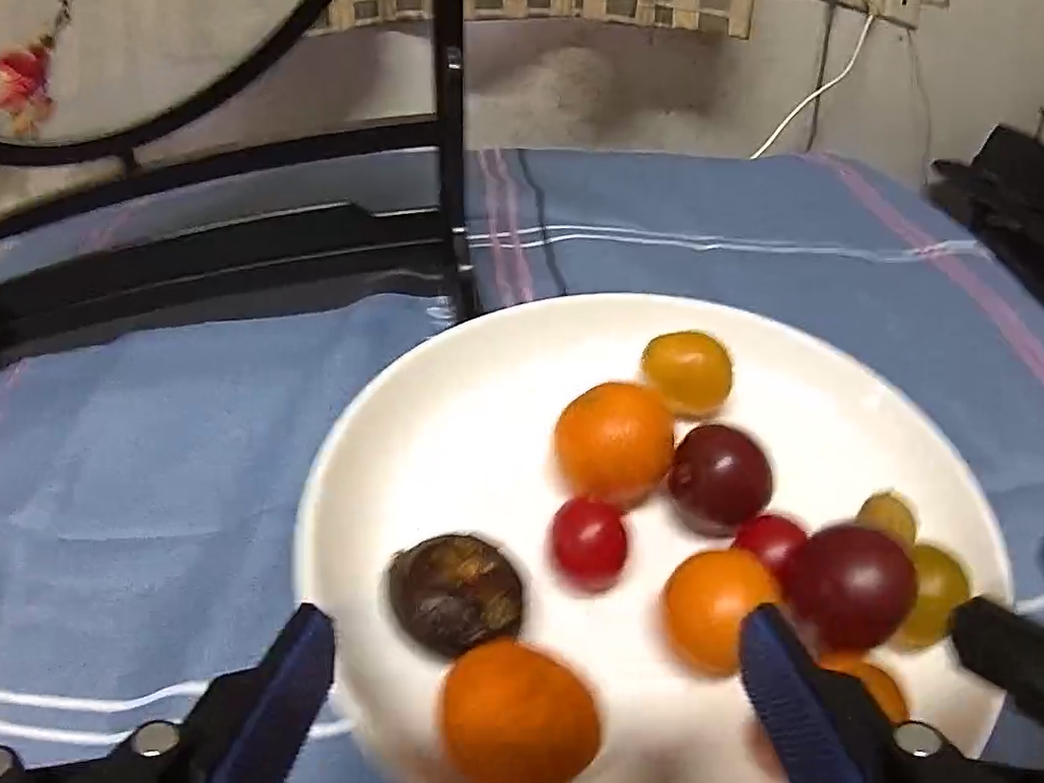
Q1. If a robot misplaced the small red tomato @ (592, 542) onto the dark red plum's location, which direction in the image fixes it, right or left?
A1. Left.

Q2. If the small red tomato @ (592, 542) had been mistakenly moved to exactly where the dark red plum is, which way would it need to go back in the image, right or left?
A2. Left.

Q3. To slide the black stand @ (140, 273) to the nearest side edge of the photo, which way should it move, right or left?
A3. Left.

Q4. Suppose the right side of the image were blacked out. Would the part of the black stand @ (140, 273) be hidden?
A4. No.

